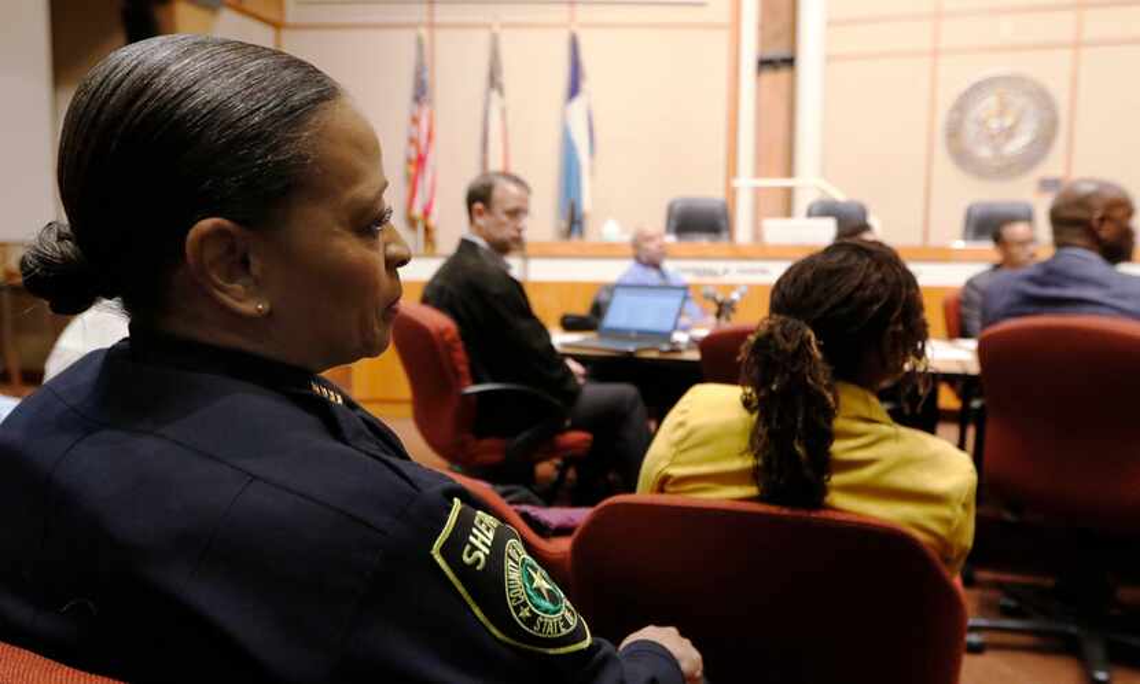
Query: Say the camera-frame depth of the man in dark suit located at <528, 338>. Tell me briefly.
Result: Depth: 11.4 ft.
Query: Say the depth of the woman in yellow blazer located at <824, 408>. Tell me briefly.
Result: Depth: 6.5 ft.
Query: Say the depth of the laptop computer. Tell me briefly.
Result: Depth: 12.8 ft.
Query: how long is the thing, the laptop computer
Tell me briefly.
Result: Estimated 1.5 ft.
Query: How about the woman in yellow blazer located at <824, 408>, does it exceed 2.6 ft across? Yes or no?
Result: no
